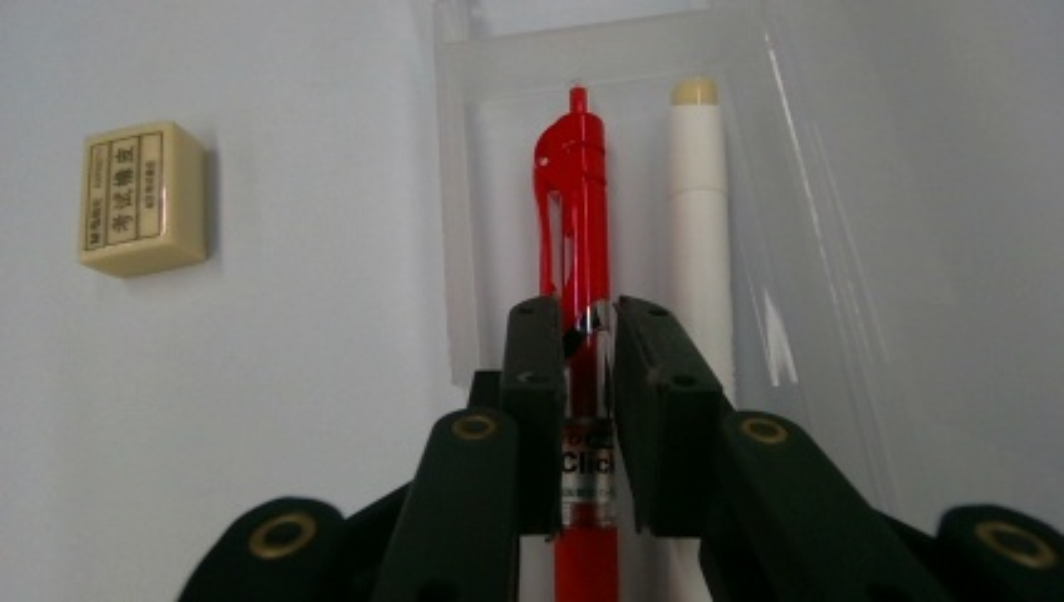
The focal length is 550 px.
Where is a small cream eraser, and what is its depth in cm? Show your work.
Position in the image: (141, 232)
Edge pixels: (137, 127), (143, 273)
Apparent size = √((143 - 137)² + (273 - 127)²) = 146 px
True size ≈ 3.4 cm
Depth = focal length × true size / apparent size = 550 × 3.4 / 146 = 12.8 cm
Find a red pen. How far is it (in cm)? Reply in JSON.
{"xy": [570, 146], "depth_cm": 9.8}
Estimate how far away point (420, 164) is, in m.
0.13
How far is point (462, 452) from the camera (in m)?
0.06
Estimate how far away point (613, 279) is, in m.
0.12
